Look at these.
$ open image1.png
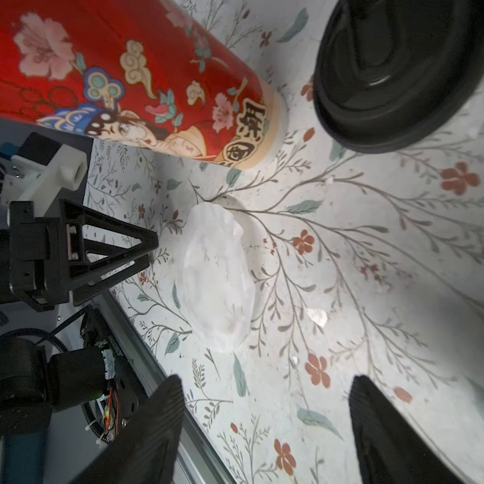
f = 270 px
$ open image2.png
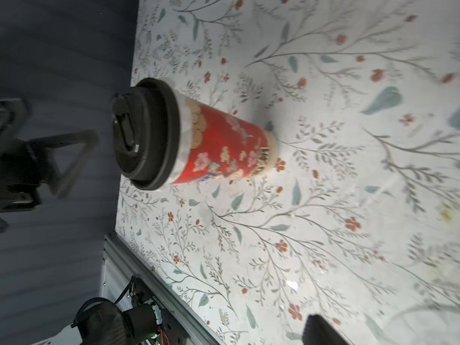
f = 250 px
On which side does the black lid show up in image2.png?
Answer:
Left.
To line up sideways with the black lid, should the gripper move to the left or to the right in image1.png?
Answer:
Right.
